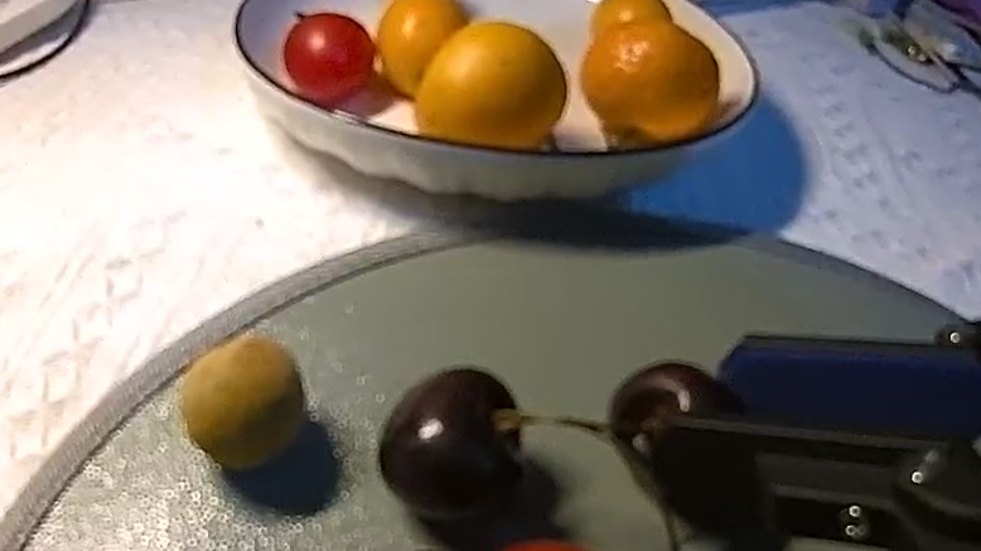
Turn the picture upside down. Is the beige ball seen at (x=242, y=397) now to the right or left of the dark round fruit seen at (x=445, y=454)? Right
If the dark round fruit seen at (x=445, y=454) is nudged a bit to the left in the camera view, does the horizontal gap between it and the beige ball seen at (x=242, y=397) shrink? Yes
